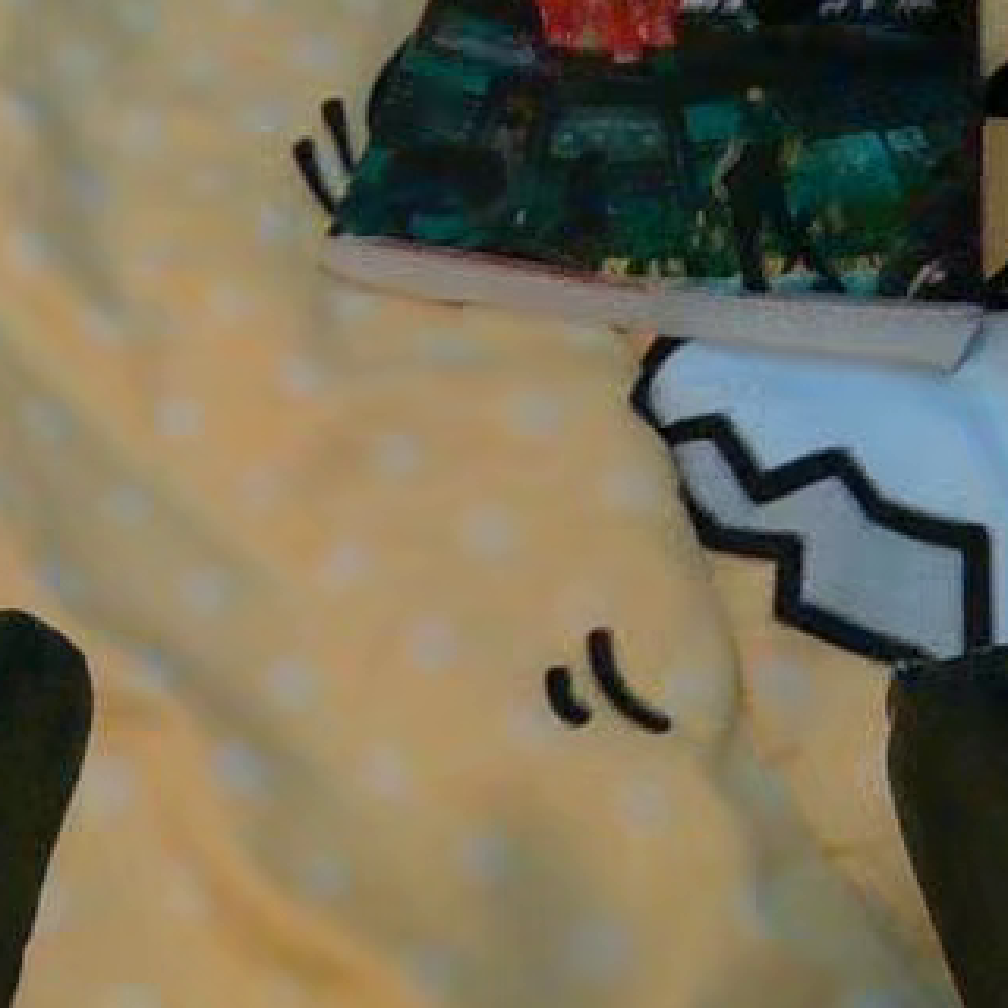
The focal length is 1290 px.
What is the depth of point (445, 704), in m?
0.243
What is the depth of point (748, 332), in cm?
26.4
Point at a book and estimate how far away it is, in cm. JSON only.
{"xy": [603, 146], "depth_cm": 29.5}
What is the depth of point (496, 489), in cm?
26.0
